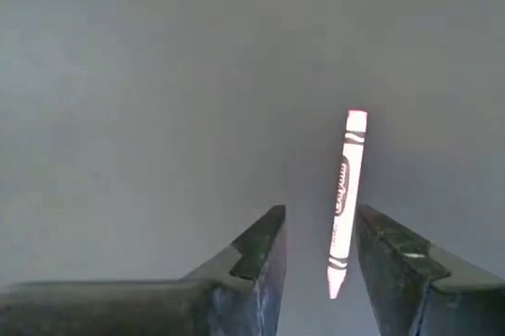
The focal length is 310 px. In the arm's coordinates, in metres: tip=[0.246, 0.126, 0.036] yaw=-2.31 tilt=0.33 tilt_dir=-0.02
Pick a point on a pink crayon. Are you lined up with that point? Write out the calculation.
Pink crayon: pixel (342, 200)
Going straight down, the gripper lands at: (336, 197)
Offset right in the picture ≈ 0.003 m
Offset up in the picture ≈ 0.000 m
Picture right, in the arm's axes = (cos(yaw), sin(yaw)) = (cos(-2.31), sin(-2.31)) = (-0.674, -0.739)
Picture up, in the arm's axes = (-sin(yaw), cos(yaw)) = (0.739, -0.674)
Move = offset right × picture right + offset up × picture up = 0.003 × (-0.674, -0.739) + 0.000 × (0.739, -0.674) = (-0.002, -0.002) m
New position = tip + move = (0.246, 0.126) + (-0.002, -0.002) = (0.244, 0.124) m
Distance to move = √((-0.002)² + (-0.002)²) = 0.003 m
Lined up (within 0.02 m)? 0.003 < 0.02, so yes
